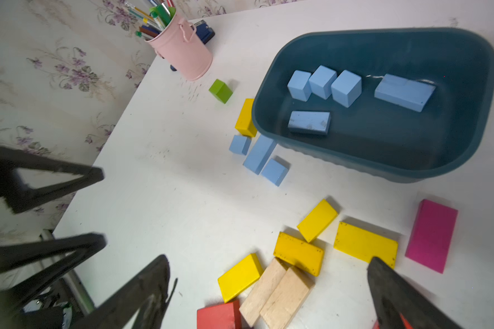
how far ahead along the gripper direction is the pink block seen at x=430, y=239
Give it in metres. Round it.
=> 0.07 m
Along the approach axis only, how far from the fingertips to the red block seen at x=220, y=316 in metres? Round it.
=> 0.07 m
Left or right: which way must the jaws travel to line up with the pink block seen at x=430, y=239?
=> Right
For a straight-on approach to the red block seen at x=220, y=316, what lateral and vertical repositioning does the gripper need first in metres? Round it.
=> Left 0.06 m, down 0.19 m
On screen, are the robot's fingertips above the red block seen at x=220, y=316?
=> Yes
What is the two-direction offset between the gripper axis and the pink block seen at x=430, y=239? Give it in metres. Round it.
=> Right 0.16 m, down 0.06 m
